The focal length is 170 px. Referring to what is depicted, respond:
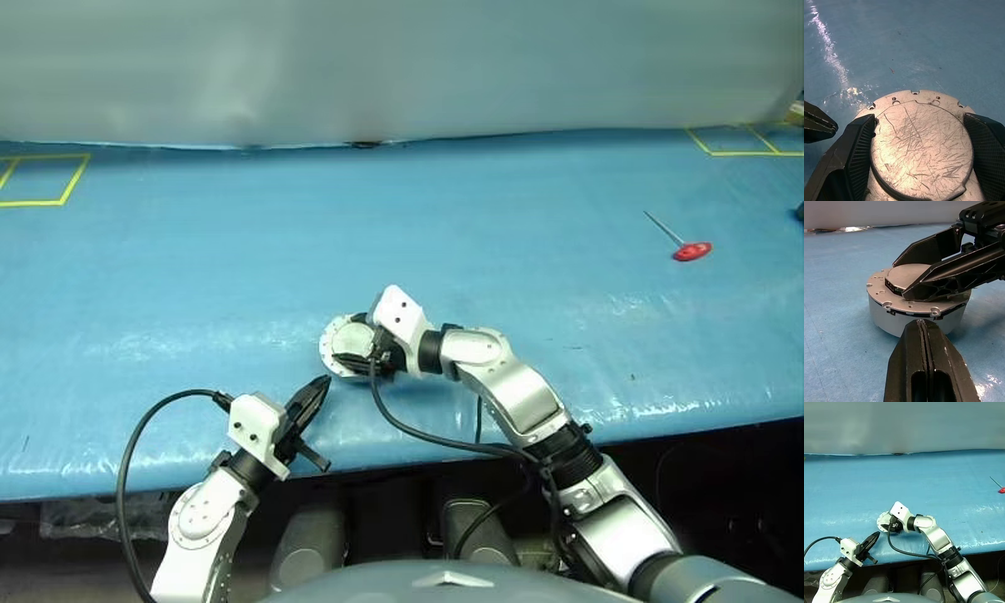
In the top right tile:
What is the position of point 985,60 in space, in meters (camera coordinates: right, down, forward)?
(0.110, -0.054, 0.225)

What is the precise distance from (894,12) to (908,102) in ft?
0.885

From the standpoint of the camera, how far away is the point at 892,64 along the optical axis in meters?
0.219

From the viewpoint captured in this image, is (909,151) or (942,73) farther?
(942,73)

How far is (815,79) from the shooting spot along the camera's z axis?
0.655 feet

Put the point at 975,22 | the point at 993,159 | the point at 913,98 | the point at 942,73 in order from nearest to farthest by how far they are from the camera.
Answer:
the point at 993,159 → the point at 913,98 → the point at 942,73 → the point at 975,22

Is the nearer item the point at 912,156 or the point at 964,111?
the point at 912,156

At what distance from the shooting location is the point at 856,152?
0.235ft

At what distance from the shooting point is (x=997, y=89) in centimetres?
19.0

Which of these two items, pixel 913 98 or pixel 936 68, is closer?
pixel 913 98

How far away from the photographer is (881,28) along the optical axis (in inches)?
11.06

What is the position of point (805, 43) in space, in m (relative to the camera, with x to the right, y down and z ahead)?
(-0.154, -0.088, 0.251)

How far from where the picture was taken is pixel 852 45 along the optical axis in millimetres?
247

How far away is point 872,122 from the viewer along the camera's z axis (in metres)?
0.098

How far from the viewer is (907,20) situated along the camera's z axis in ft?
0.975

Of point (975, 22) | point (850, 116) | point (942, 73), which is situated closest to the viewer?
point (850, 116)

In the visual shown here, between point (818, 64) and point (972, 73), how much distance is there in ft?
0.662

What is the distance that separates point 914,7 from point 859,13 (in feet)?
0.362

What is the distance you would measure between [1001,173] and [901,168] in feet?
0.141

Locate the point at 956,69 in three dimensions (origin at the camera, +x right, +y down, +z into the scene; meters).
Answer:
(0.067, -0.039, 0.213)

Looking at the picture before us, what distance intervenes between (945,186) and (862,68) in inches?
6.97

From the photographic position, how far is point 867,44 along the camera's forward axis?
0.251 meters
